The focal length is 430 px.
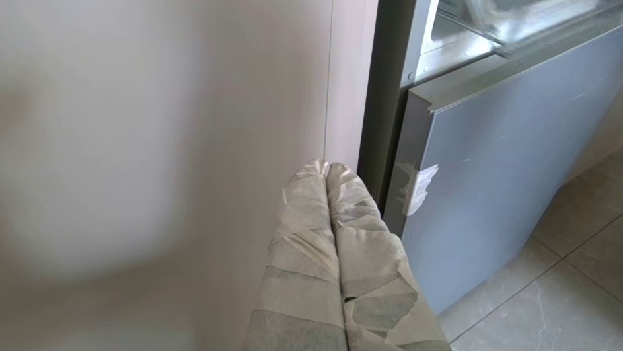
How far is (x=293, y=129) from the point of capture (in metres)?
0.537

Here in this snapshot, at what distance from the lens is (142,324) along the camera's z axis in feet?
1.872

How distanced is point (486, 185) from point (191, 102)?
57.8 cm

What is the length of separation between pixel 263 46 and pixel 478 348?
104.4 centimetres

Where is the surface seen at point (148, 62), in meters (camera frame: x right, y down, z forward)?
(-0.140, -0.097, 0.373)

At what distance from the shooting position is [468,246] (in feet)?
3.106

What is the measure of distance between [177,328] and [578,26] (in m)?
0.790

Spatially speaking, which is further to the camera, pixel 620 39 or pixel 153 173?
pixel 620 39

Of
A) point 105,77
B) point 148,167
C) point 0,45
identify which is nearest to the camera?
point 0,45

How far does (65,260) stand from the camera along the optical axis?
434 millimetres

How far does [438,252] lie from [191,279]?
0.501 m

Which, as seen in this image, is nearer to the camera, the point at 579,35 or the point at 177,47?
the point at 177,47

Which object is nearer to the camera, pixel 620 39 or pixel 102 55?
pixel 102 55

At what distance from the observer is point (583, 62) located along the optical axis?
0.738m

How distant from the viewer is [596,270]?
1.338m

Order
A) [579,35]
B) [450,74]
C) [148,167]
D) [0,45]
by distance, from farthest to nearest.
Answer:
[579,35], [450,74], [148,167], [0,45]

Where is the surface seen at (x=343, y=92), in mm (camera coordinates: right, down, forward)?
(40, -104, 557)

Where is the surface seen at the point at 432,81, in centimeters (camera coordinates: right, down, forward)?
(16.0, -12.5, 59.8)

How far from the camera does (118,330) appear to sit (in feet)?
1.794

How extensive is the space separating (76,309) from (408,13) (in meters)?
0.516

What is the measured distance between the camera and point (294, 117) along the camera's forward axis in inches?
20.66

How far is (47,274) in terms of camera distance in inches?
16.92

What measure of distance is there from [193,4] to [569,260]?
1390mm
